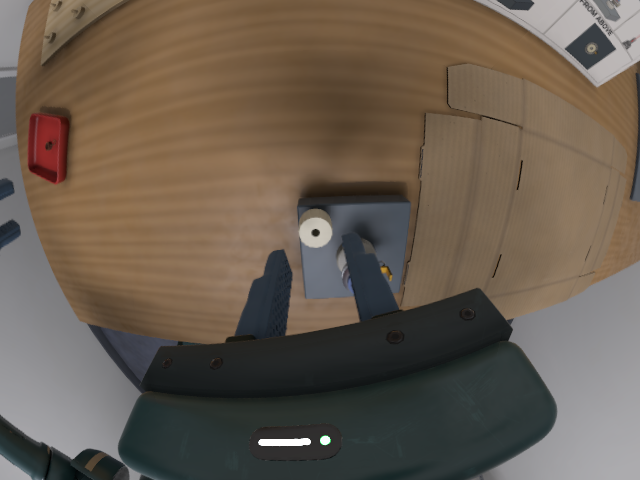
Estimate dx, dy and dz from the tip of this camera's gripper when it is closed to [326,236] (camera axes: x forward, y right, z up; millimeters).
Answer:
(35, 7, 12)

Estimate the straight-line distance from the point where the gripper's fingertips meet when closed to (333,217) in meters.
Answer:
0.060

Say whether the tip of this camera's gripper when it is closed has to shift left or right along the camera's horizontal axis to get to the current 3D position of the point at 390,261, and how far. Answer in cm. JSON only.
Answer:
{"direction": "right", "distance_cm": 7.0}

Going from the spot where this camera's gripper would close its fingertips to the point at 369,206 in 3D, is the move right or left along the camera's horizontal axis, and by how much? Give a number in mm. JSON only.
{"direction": "right", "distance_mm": 44}

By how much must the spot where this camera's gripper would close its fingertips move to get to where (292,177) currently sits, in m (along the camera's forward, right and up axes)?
(0.061, -0.023, 0.066)

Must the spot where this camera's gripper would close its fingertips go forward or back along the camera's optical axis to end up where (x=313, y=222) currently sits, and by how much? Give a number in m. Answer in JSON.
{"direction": "forward", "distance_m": 0.029}

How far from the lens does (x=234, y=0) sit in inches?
5.24

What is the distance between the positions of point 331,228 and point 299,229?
0.96 inches

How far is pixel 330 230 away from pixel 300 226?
0.076 feet

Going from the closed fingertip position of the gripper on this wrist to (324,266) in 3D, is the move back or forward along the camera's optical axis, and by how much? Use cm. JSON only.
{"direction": "forward", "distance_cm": 7.2}

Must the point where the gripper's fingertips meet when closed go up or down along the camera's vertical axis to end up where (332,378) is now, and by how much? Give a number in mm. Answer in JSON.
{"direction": "down", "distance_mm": 22}

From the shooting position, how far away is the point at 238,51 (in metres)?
0.159

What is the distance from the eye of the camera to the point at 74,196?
202mm

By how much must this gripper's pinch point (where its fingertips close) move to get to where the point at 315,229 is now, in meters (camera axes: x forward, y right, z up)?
(0.048, -0.001, 0.018)

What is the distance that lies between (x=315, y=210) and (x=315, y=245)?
0.028m

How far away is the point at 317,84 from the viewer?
0.177m

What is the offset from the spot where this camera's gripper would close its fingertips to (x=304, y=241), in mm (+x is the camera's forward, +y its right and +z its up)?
(36, -10, 8)

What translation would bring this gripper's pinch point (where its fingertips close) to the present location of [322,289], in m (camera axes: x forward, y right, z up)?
(0.084, 0.005, -0.039)

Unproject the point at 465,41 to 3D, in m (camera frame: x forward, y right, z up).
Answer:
(0.151, 0.145, 0.198)

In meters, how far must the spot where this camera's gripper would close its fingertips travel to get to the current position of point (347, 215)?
0.065
